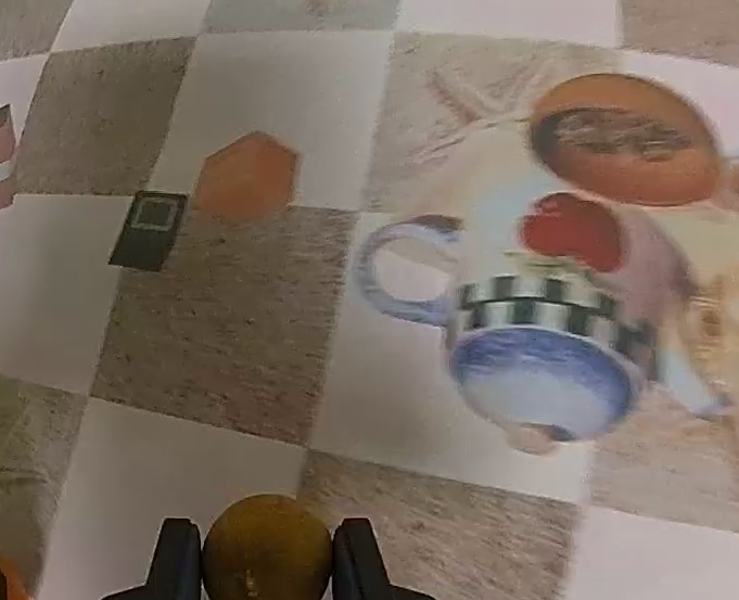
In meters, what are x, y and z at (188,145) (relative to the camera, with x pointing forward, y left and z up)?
(0.193, 0.054, 0.048)

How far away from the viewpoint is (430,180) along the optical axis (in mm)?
172

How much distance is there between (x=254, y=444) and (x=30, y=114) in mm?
154

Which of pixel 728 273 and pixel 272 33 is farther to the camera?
pixel 272 33

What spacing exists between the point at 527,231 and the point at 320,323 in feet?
0.186

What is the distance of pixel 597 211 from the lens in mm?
160

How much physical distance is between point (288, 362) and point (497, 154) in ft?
0.252

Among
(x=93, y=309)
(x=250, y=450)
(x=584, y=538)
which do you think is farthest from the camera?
(x=93, y=309)

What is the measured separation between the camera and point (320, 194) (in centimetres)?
17.8

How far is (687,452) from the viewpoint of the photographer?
0.451 feet

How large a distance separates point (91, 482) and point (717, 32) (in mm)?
223

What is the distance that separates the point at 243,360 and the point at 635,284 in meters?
0.100

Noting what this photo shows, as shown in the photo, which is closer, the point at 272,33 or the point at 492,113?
the point at 492,113

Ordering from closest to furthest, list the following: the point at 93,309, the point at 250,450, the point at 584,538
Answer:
1. the point at 584,538
2. the point at 250,450
3. the point at 93,309

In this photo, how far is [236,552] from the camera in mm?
115

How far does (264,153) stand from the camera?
0.610 feet

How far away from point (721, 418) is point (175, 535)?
0.398ft

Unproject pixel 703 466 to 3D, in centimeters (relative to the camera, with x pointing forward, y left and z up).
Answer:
(13.6, -7.8, -3.5)

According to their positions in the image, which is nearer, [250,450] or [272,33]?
[250,450]

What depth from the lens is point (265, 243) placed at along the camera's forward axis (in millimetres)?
176

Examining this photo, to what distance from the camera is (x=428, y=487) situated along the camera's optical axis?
14.8 cm

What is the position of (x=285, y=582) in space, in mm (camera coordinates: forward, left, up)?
(115, 14, -52)

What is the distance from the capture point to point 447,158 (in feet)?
0.567
